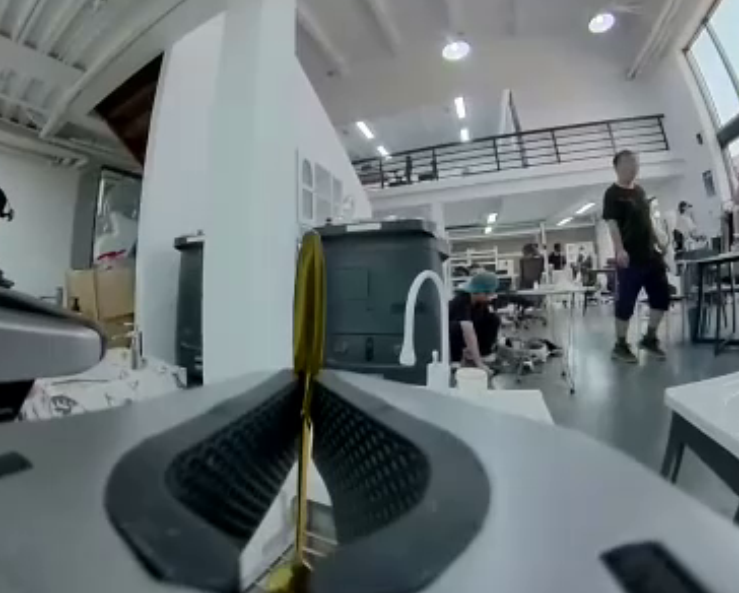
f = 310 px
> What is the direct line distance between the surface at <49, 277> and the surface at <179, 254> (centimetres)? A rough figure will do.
about 268 centimetres
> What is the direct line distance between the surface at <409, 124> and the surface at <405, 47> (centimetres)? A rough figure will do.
about 164 centimetres
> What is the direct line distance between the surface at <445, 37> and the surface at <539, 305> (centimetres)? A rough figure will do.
about 514 centimetres
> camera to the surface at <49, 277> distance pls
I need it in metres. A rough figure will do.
about 2.40 metres
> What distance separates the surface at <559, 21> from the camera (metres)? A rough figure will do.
about 3.90 metres
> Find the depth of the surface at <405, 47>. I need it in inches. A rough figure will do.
about 197 inches
